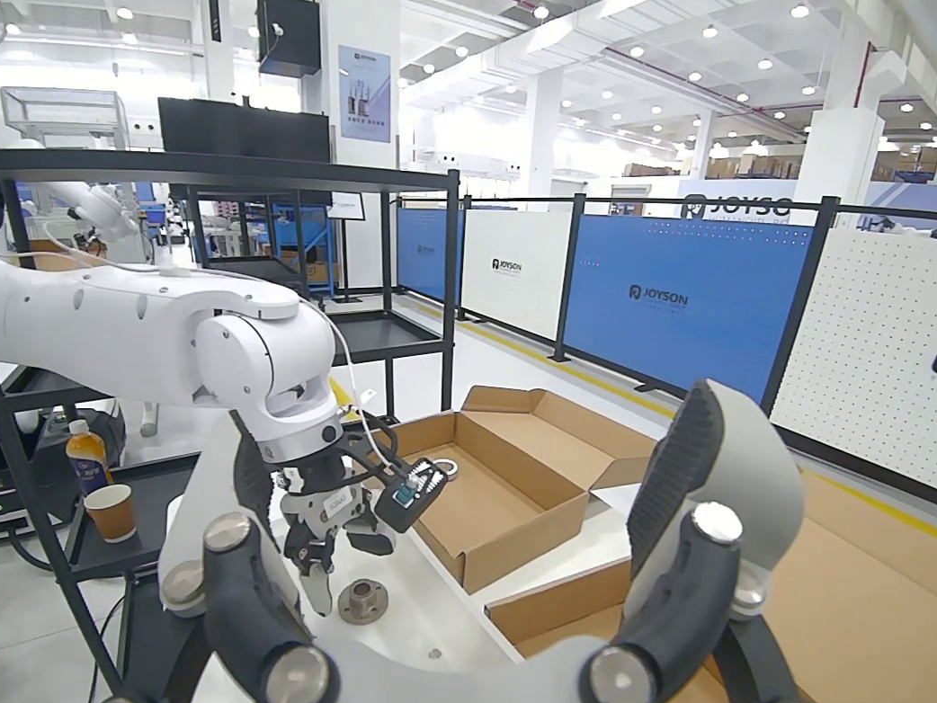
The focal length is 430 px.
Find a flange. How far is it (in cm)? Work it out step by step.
Position in the image: (365, 601)
Edge pixels: (337, 602), (388, 602)
Size in pixels = 388 − 337 = 51 px
Actual size ≈ 5.2 cm
Depth = focal length × actual size / size in pixels = 430 × 5.2 / 51 = 43.8 cm
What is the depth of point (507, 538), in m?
0.496
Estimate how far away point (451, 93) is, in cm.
566.0
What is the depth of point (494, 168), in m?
5.781
